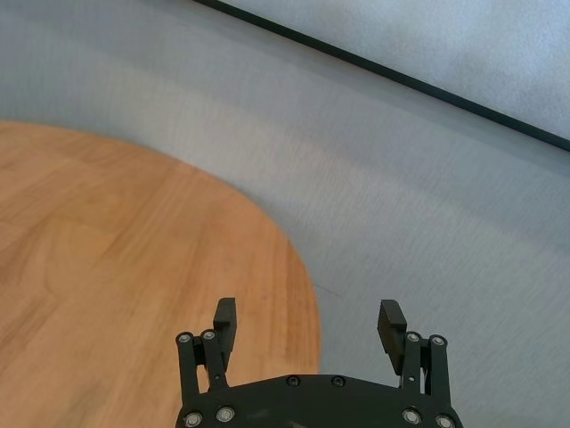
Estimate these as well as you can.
Q1. Quick one: depth of point (64,292)? Roughly is fine.
A1. 301 millimetres

Q2. Find out if point (226,82) is farther than 1000 millimetres from the camera
A2. no

Q3. Is it point (32,213) or point (464,129) that's farther from the camera?
A3. point (464,129)

Q4. Between point (226,82) and point (64,292), what's the distance? Roughly is fine.
A4. 364 millimetres

Q5. Work out how far point (237,299) is from the camera's viewpoint. Roughly is fine.
A5. 364 millimetres

